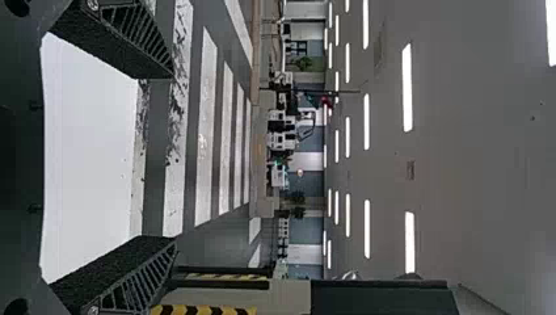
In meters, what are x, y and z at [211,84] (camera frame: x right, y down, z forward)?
(-0.885, -0.897, 3.564)

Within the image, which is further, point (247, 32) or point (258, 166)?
point (258, 166)

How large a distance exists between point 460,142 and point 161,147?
278.2 cm

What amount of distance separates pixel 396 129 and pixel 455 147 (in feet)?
5.817

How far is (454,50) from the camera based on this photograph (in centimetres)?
295.2

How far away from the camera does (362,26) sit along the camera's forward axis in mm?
7088

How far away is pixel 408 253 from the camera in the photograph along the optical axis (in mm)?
3943

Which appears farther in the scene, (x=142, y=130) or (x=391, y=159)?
(x=391, y=159)

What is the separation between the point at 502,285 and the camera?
2201 mm

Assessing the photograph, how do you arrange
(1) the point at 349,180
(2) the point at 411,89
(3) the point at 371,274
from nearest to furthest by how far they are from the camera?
(2) the point at 411,89 → (3) the point at 371,274 → (1) the point at 349,180

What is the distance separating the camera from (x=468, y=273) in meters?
2.624

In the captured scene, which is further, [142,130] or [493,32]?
[493,32]

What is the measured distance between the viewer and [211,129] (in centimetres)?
359.1

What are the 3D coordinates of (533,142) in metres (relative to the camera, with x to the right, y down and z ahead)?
(1.732, -0.096, 1.952)

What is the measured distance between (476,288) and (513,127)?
143.6 cm

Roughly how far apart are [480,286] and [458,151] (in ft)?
4.095

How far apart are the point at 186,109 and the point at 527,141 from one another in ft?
9.179

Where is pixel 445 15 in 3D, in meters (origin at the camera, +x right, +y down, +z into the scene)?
(1.820, -1.580, 3.158)

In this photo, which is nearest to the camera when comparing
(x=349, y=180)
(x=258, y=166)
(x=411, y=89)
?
(x=411, y=89)

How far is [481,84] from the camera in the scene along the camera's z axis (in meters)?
2.505

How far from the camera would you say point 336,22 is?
10.916 m

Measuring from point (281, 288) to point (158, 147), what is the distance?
1.663 meters

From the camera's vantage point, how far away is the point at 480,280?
2456mm
